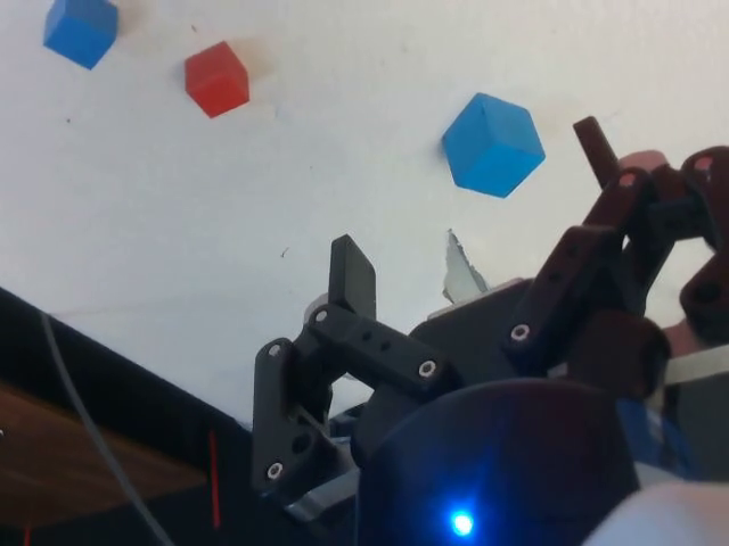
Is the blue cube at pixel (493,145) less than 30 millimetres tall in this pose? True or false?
False
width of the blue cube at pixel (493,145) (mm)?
About 77 millimetres
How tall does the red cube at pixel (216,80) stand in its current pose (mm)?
About 30 millimetres
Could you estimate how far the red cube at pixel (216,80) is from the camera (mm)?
About 425 millimetres
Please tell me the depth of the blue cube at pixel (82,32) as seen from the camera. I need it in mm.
About 385 millimetres
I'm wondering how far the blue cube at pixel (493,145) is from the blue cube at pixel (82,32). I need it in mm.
About 267 millimetres
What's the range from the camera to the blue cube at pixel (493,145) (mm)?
About 483 millimetres
